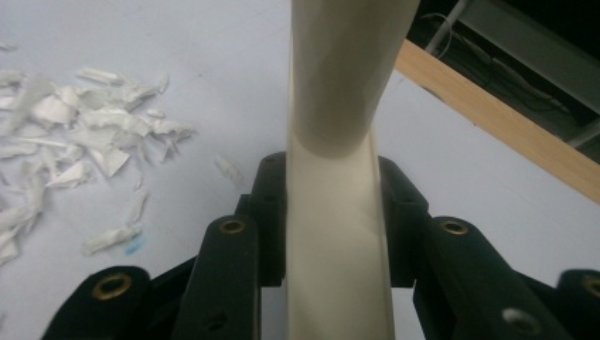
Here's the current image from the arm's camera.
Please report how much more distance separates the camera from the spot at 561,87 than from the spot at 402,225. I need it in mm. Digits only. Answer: 1209
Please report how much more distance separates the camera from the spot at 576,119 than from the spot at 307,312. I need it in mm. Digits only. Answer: 1322
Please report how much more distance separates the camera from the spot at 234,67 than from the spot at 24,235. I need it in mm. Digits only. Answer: 99
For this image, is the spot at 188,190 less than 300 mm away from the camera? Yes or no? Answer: Yes
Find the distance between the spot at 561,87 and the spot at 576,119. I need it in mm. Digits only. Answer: 229
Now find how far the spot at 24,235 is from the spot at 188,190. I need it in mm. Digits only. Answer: 82
